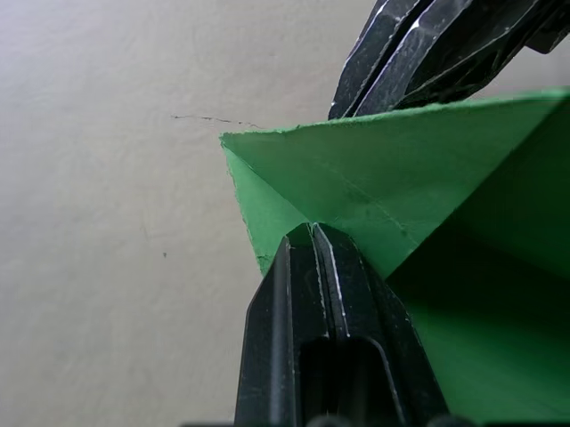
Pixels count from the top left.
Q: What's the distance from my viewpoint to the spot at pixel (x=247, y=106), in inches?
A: 5.2 inches
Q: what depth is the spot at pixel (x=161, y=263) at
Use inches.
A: 4.0 inches
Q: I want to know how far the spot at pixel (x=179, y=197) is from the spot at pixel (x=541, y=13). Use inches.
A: 4.3 inches
